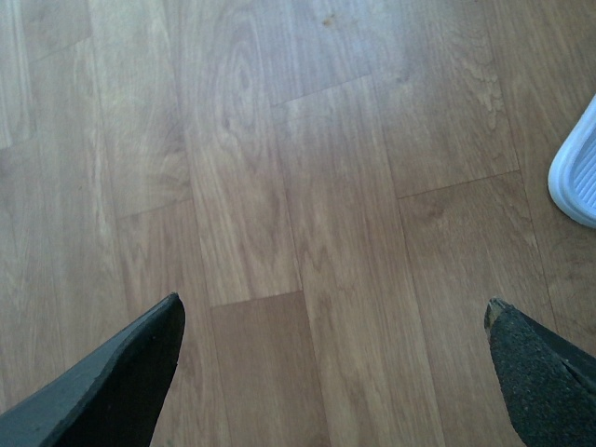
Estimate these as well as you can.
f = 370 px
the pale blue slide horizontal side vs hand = right
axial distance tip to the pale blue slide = 198 mm
